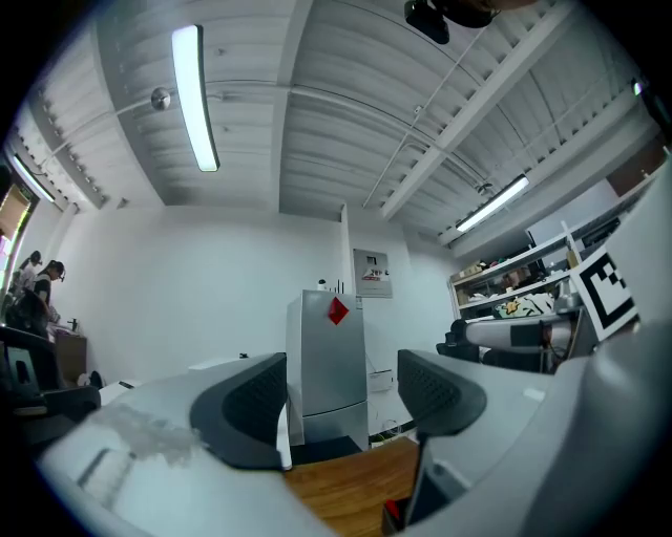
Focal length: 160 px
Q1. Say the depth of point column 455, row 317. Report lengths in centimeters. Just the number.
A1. 224.3

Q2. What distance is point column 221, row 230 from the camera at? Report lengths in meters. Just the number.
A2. 1.555

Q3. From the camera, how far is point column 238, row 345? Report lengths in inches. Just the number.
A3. 48.9

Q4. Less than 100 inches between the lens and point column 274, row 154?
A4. yes

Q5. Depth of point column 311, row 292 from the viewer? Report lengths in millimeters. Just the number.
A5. 1067

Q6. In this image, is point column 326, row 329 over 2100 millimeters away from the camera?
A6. no

